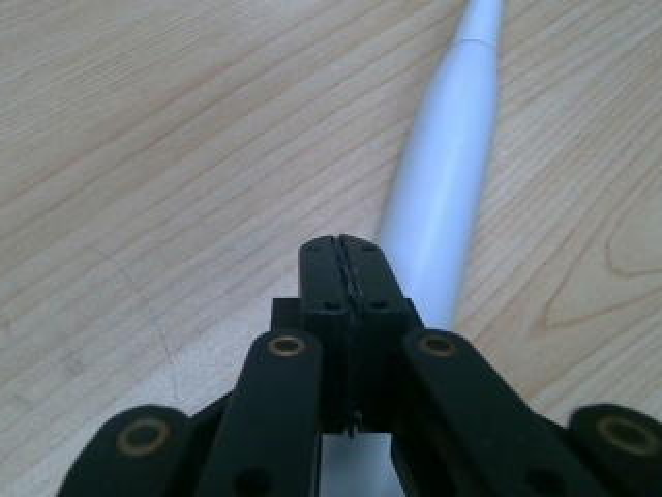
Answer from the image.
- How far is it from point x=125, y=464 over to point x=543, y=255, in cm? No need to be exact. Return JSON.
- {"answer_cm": 13}
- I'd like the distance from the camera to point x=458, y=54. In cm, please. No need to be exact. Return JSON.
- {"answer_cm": 15}
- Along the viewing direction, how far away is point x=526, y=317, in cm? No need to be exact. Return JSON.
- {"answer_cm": 13}
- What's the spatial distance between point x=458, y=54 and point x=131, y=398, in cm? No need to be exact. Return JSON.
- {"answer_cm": 15}
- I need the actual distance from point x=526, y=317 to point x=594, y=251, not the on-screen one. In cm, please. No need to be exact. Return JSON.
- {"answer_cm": 3}
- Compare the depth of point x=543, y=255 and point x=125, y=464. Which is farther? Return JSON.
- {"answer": "point x=543, y=255"}
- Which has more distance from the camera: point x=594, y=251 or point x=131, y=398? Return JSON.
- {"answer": "point x=594, y=251"}
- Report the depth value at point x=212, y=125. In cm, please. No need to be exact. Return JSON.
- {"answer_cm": 15}
